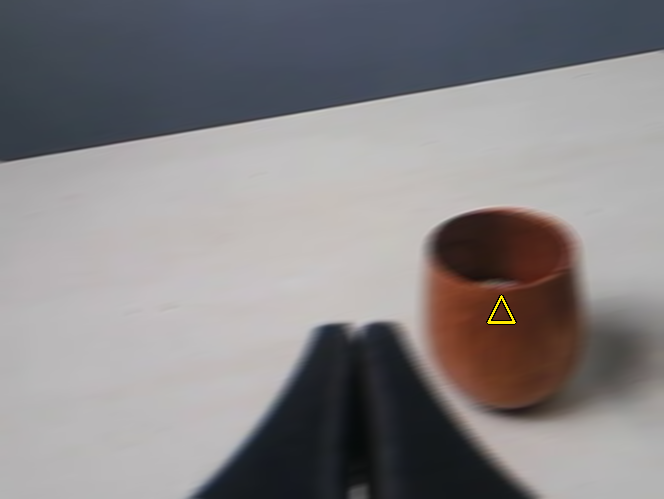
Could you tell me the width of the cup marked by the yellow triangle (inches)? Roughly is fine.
about 3 inches

